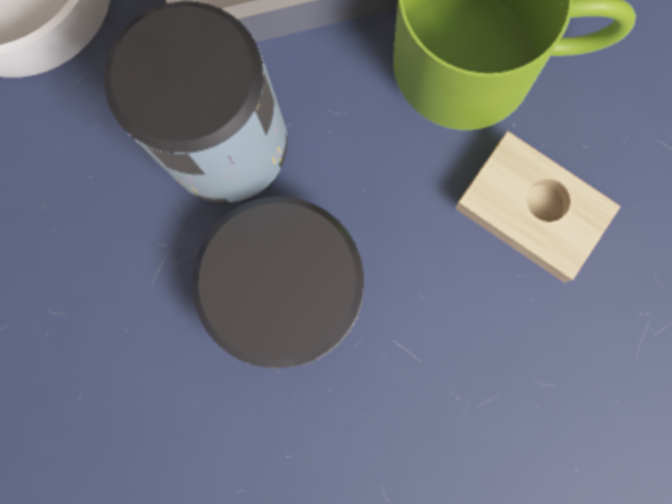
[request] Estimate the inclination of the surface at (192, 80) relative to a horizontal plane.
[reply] around 0°
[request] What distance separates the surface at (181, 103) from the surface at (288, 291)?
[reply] around 117 mm
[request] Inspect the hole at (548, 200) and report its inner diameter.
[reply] around 23 mm
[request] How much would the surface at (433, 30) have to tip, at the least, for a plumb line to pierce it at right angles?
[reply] around 0°
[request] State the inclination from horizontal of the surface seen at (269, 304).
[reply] around 0°
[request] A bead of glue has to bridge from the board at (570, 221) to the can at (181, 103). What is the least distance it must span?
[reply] around 96 mm
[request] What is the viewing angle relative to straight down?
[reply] around 7°
